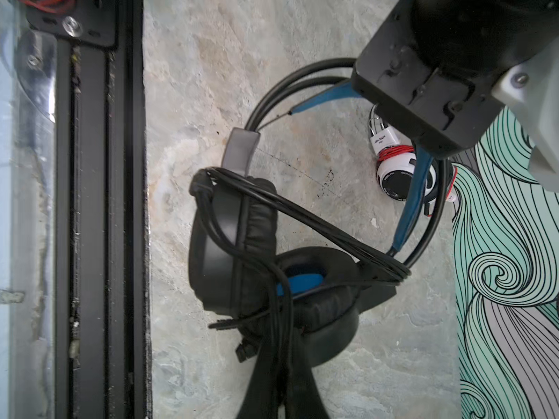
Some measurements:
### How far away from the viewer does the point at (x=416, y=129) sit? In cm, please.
11.7 cm

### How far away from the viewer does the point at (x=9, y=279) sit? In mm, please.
222 mm

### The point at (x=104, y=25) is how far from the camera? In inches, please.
10.1 in

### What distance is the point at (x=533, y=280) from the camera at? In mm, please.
518 mm

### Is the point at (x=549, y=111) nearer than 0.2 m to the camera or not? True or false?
true

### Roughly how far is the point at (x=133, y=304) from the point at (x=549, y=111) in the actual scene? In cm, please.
36.1 cm

